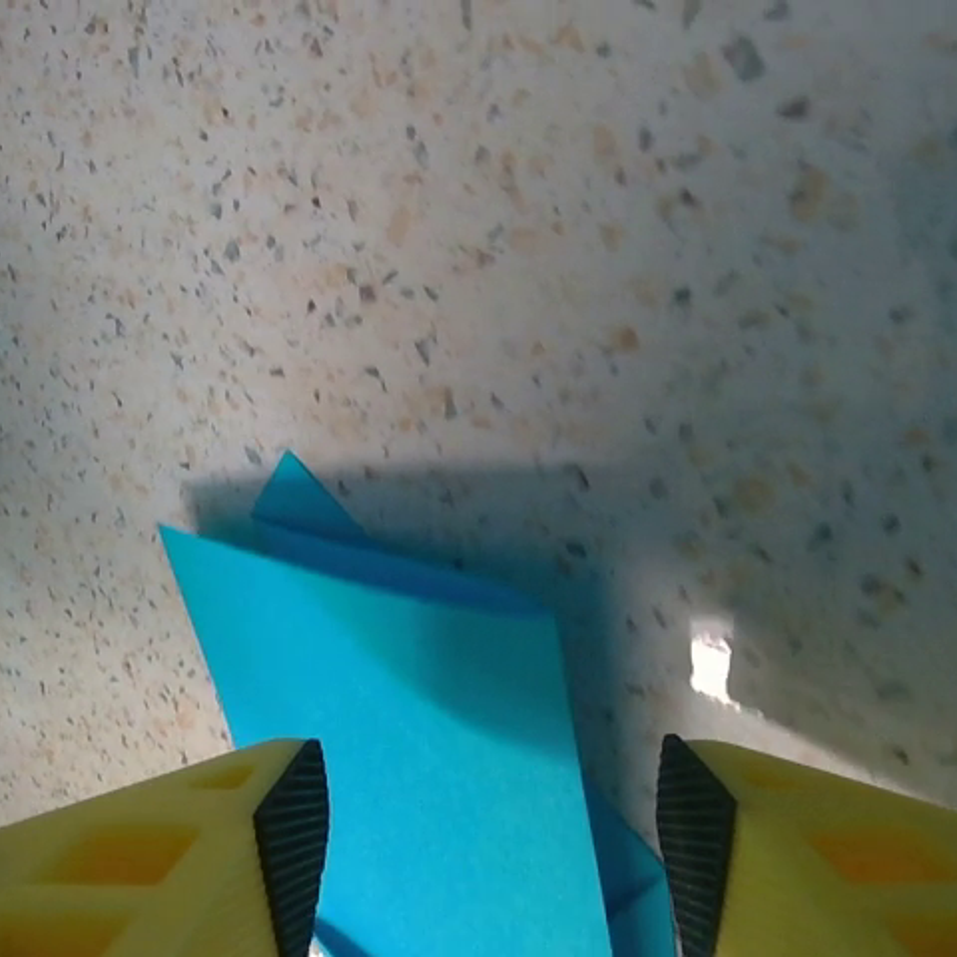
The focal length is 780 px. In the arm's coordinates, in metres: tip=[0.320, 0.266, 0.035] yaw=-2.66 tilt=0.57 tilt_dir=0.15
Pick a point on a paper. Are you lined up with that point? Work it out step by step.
Paper: at (409, 748)
Where the gripper would land: (536, 731)
Error right in the picture: about -0.024 m
Error up in the picture: about -0.014 m
Picture right, in the arm's axes = (cos(yaw), sin(yaw)) = (cos(-2.66), sin(-2.66)) = (-0.886, -0.463)
Picture up, in the arm's axes = (-sin(yaw), cos(yaw)) = (0.463, -0.886)
Move = error right * picture right + error up * picture up = -0.024 * (-0.886, -0.463) + (-0.014) * (0.463, -0.886) = (0.015, 0.024) m
Goal = tip + move = (0.320, 0.266) + (0.015, 0.024) = (0.335, 0.290) m
Distance to move = sqrt(0.015^2 + 0.024^2) = 0.028 m
Lined up (within 0.02 m)? 0.028 >= 0.02, so no
